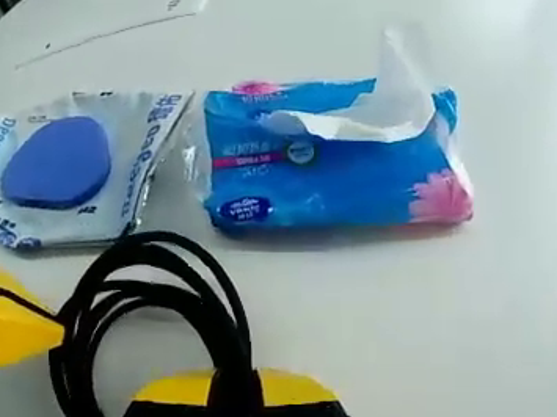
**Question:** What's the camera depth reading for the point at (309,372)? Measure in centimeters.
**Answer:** About 13.6 centimetres

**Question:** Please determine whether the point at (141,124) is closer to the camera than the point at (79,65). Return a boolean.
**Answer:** True

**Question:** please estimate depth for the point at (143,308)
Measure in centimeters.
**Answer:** About 15.7 centimetres

